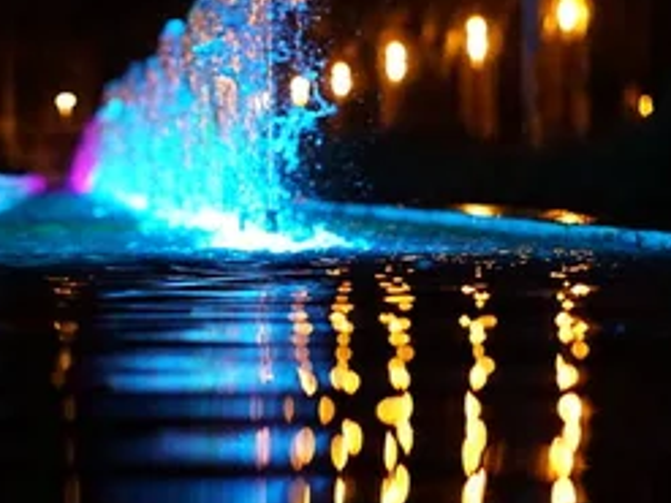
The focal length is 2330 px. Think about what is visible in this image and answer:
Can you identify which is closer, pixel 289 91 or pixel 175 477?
pixel 175 477

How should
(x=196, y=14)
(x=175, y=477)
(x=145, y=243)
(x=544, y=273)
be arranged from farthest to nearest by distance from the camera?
1. (x=196, y=14)
2. (x=145, y=243)
3. (x=544, y=273)
4. (x=175, y=477)

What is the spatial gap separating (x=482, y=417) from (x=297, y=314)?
19.0 ft

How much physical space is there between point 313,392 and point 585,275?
9049mm

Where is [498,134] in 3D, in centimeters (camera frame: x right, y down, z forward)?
(375, -269, 5390)

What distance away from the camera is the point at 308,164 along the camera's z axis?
57.1m

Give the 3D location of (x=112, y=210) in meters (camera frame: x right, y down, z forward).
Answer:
(-4.65, -0.85, 48.51)

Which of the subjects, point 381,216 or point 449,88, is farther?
point 449,88

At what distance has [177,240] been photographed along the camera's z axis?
28.6 meters

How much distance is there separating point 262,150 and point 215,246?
6.55 meters

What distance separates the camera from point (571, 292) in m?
17.5

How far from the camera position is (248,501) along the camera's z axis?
25.0ft

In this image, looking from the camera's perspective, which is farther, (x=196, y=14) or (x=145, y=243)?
(x=196, y=14)

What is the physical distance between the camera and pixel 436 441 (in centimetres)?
910

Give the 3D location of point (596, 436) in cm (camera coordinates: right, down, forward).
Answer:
(103, 73, 924)

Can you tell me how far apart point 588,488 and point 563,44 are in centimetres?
4822

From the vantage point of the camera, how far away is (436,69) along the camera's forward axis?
68880 mm

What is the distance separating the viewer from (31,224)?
3755 cm

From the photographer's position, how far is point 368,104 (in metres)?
64.4

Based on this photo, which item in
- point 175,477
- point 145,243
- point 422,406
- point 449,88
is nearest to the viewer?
point 175,477

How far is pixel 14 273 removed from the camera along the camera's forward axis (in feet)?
68.0

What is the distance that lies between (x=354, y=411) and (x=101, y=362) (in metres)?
2.35

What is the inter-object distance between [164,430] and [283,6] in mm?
24236
